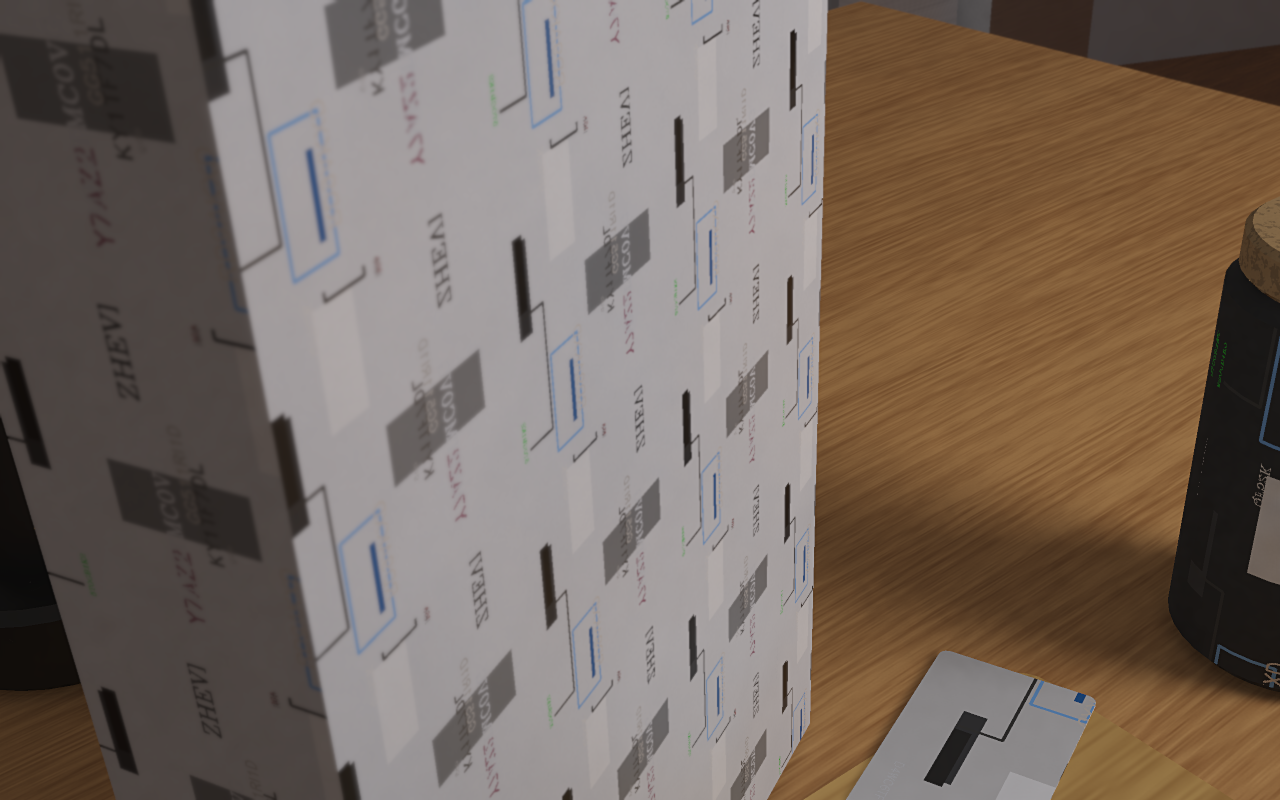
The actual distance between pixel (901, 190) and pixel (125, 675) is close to 27.2in.
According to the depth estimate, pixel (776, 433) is 15.4in from the camera.
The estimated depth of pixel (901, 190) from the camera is 34.3in.
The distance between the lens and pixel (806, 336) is 15.7in.
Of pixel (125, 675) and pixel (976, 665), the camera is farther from pixel (976, 665).
